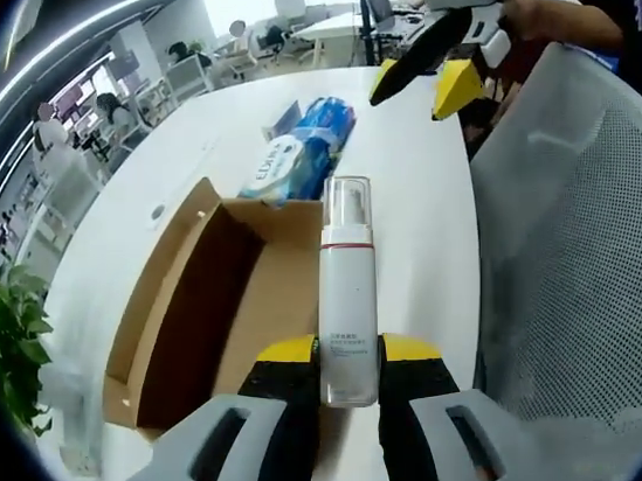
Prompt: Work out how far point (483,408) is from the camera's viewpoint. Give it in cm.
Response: 4.6 cm

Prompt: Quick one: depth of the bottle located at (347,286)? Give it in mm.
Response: 116 mm

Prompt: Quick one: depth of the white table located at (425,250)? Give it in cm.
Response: 28.5 cm

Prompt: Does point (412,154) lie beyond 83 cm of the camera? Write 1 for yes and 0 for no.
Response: 0

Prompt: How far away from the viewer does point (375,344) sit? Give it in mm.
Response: 106 mm

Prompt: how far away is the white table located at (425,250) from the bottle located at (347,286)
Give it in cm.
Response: 20.4 cm

